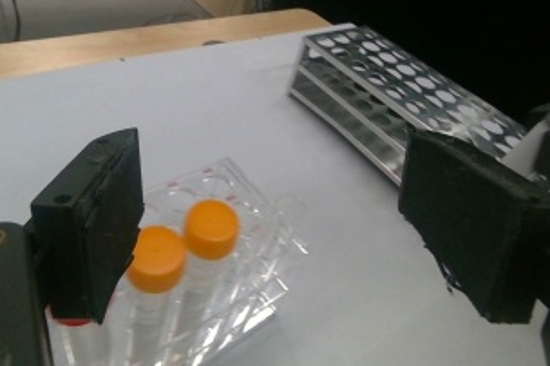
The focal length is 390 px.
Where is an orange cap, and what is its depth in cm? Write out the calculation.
Pixel: (210, 225)
Opposite edges: (211, 200), (211, 260)
Apparent size = 260 - 200 = 60 px
Physical size ≈ 2.2 cm
Depth = focal length × physical size / apparent size = 390 × 2.2 / 60 = 14.3 cm
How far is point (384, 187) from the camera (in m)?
0.362
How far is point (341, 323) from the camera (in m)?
0.257
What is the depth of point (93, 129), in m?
0.349
